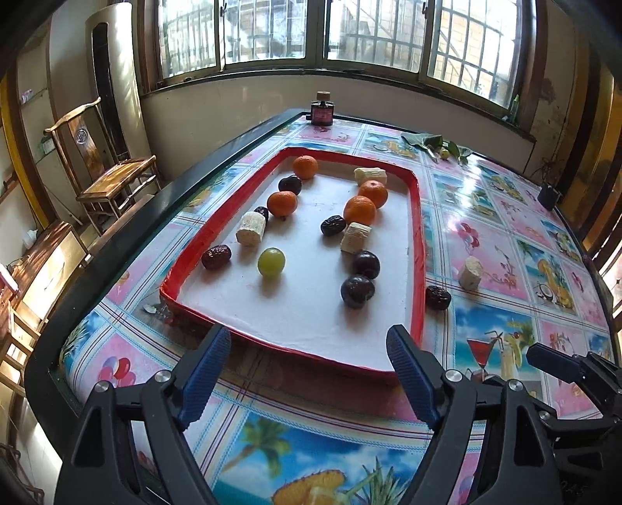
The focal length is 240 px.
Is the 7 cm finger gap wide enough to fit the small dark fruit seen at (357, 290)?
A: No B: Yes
B
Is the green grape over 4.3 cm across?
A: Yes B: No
B
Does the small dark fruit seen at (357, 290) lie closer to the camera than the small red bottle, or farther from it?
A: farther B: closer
B
